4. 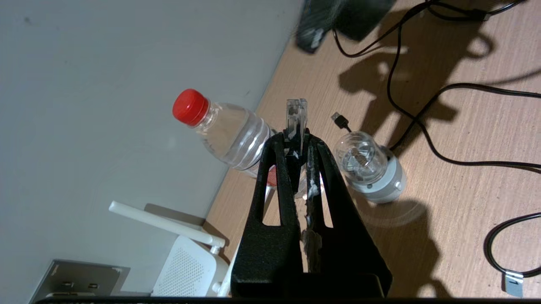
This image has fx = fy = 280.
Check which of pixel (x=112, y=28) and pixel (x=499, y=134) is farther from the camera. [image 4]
pixel (x=112, y=28)
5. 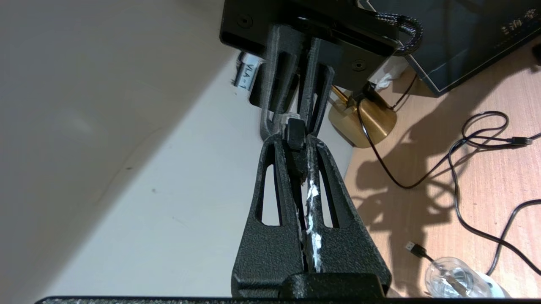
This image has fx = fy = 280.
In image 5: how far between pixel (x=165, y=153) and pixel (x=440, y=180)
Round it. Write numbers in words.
eighteen inches
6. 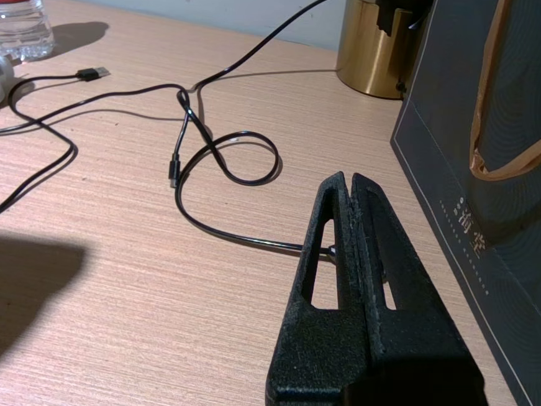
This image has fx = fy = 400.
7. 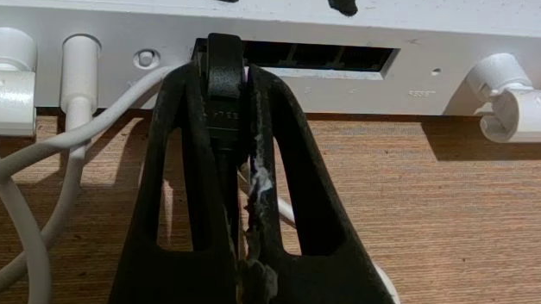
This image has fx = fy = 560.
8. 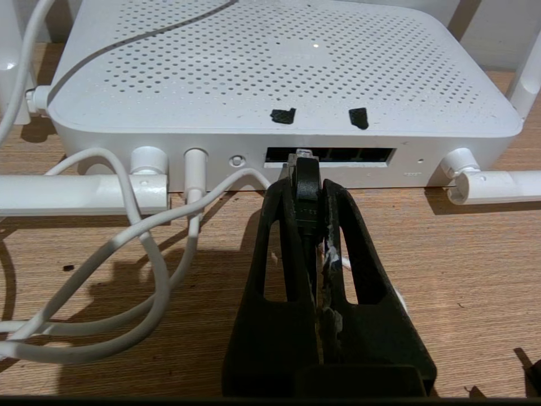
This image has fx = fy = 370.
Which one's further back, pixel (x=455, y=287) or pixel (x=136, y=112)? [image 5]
pixel (x=136, y=112)
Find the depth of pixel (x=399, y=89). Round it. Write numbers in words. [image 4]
fifteen inches
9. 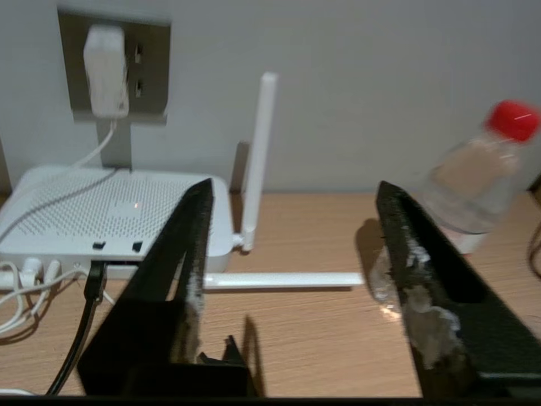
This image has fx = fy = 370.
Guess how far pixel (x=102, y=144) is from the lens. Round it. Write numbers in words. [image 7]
six inches
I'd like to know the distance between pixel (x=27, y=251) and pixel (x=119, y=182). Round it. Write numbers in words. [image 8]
two inches
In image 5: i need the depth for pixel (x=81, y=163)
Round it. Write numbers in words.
fourteen inches
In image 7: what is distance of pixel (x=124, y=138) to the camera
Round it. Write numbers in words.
six inches
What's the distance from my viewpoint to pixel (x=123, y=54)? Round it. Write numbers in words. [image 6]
twenty-one inches
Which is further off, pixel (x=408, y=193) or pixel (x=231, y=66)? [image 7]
pixel (x=408, y=193)
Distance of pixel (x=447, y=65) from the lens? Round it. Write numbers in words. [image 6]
twelve inches
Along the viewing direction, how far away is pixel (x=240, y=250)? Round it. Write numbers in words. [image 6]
twelve inches
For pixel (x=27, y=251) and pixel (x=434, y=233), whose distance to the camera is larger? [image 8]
pixel (x=434, y=233)
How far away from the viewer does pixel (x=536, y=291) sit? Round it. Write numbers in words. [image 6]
eight inches
